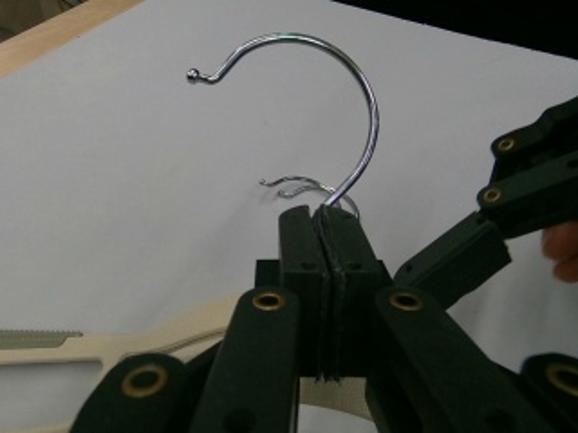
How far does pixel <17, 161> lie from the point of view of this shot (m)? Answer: That's 0.254 m.
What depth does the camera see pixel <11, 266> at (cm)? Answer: Somewhere near 20.5 cm.
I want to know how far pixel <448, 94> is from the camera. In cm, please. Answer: Pixel <448, 94> sits about 31.7 cm away.
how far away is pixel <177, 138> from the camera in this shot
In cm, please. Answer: It's roughly 27.5 cm from the lens.
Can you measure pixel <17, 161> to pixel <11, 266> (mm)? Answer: About 87 mm, straight-line.
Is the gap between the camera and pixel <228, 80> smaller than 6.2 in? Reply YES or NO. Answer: NO.
